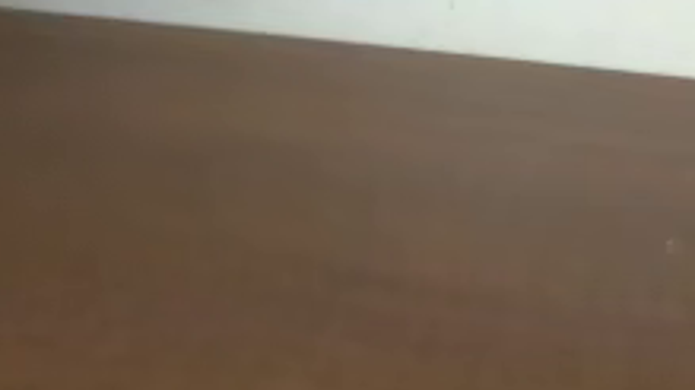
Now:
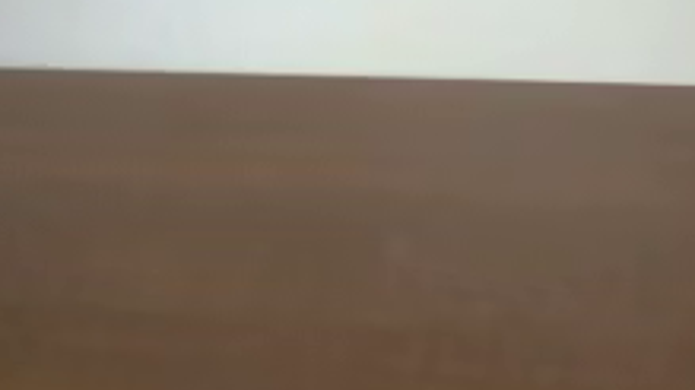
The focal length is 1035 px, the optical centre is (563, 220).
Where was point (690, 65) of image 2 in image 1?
out of view
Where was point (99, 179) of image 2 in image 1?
[386, 148]
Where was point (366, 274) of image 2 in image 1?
[640, 266]
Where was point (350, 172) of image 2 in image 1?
[623, 165]
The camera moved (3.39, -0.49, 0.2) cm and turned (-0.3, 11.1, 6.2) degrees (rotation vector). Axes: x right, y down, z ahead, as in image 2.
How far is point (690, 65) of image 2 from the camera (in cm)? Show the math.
Same point in image 1: out of view, so can't triangulate
Depth by eye ~ 61.7 cm
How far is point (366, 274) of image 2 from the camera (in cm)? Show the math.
Same point in image 1: (640, 266)
Lens distortion: small
With the camera's turn undone = (640, 266) rotated by (0.3, -11.1, -6.2) degrees = (443, 263)
Parallax in x = 443 - 366 = 77 px
Pixels from centre = 443 - 563 = -120 px
Depth = (focal length * move right - pixels from centre * move ahead) / parallax = (1035 * 3.39 - (-120) * 0.2) / 77 = (3508.65 - (-24)) / 77 = 3532.65 / 77 = 45.9 cm
